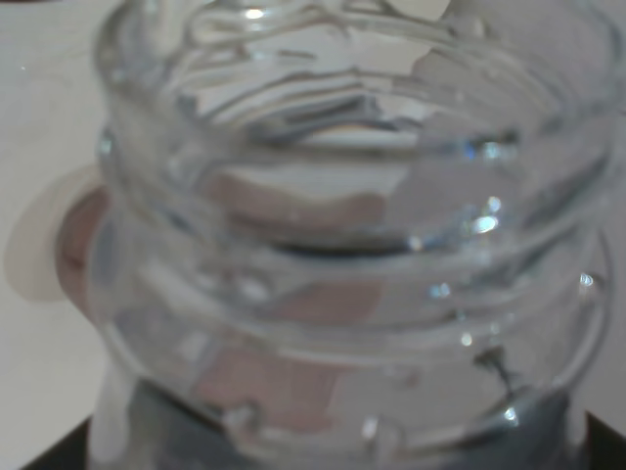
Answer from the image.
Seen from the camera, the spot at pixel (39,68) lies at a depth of 0.214 meters.
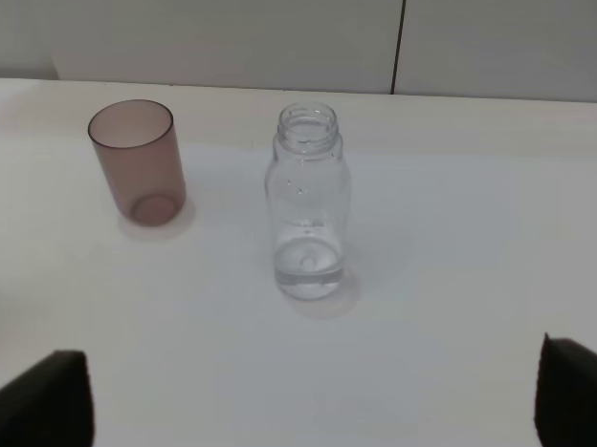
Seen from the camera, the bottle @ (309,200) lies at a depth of 0.405 meters.
